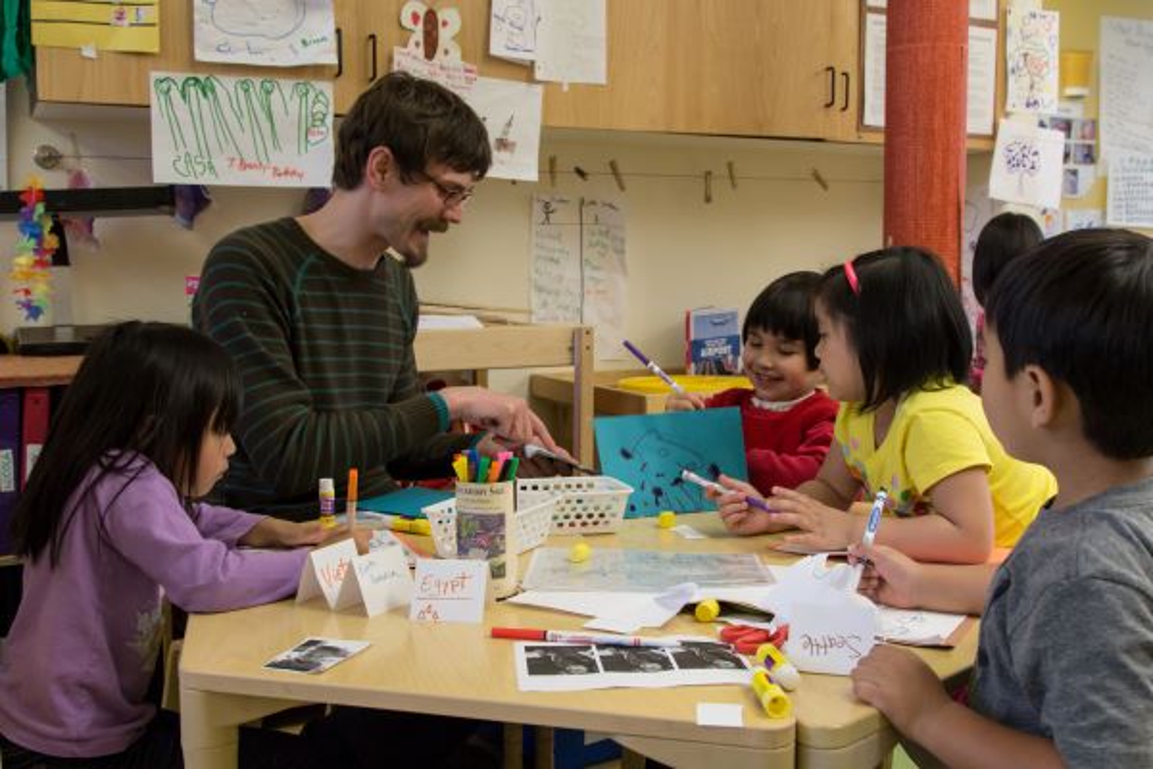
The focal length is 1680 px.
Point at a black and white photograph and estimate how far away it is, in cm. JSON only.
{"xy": [316, 654], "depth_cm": 188.6}
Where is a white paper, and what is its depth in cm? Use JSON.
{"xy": [627, 666], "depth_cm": 185.0}
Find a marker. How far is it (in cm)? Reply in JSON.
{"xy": [581, 637], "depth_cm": 191.7}
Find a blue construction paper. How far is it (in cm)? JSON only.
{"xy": [669, 454], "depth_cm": 268.2}
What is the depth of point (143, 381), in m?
2.184
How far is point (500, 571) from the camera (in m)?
2.069
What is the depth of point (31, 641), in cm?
211.6
